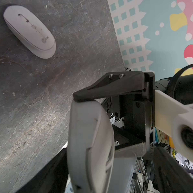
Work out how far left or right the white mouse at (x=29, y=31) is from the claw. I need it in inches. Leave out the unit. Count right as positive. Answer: -6.2
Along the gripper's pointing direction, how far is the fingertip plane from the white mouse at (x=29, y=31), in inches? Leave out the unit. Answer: 7.0
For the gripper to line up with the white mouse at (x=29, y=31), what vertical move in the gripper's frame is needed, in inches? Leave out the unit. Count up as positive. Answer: +3.7
